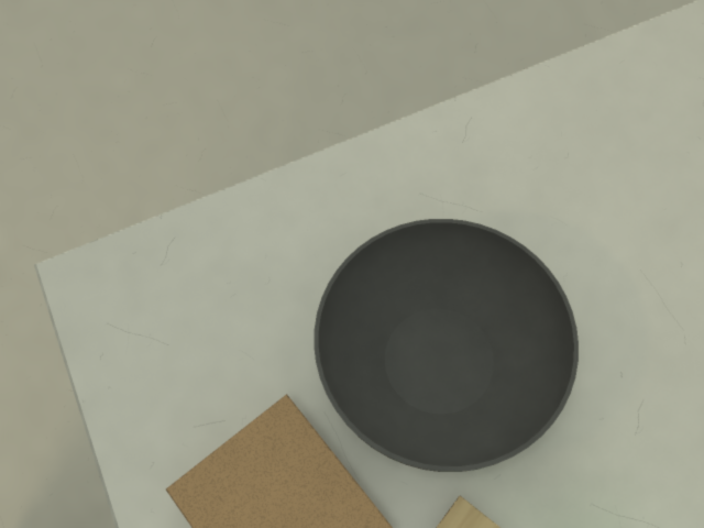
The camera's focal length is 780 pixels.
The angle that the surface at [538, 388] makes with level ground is 48 degrees.
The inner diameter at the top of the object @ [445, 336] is 5.1 in.
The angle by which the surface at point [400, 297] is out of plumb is 55 degrees.
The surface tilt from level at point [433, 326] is 0 degrees.
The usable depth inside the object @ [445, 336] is 1.7 in.
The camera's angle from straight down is 23 degrees.
